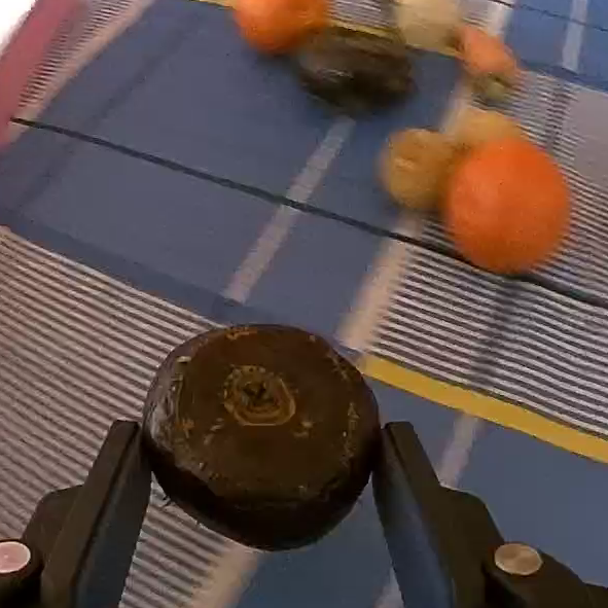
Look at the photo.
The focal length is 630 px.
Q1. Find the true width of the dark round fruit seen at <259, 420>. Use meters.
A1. About 0.042 m.

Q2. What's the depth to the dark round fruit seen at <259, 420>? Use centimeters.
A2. About 10.7 cm.

